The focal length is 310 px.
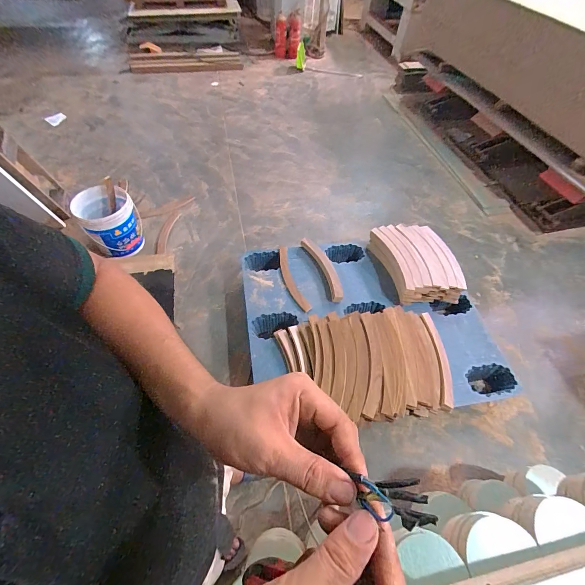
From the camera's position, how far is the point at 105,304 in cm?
34.3

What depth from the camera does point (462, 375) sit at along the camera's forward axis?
1493 millimetres

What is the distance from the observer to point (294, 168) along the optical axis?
8.796 ft

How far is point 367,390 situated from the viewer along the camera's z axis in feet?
4.265

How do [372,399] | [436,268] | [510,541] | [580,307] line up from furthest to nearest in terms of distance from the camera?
[580,307] → [436,268] → [372,399] → [510,541]

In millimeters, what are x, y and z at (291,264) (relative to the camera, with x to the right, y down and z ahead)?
(-5, -164, 1784)

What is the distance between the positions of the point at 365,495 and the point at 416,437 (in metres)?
1.339

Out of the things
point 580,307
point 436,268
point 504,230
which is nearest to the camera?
point 436,268

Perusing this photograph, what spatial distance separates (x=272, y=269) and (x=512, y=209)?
195.6 centimetres

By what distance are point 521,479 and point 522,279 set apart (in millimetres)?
1267

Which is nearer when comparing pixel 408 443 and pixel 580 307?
pixel 408 443

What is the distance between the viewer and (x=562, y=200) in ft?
7.107

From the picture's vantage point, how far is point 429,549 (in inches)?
30.22

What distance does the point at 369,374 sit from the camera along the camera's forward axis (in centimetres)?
132.0

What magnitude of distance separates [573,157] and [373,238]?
59.77 inches

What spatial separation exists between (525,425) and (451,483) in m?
0.482

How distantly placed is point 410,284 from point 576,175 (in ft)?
5.045

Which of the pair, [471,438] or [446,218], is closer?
[471,438]

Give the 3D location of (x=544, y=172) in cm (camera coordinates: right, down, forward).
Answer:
(181.3, -87.2, 222.3)

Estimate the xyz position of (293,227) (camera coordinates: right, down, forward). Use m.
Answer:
(0.003, -0.464, 2.196)

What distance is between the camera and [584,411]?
1.529m

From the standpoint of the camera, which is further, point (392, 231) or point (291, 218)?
point (291, 218)

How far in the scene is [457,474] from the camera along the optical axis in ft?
4.427
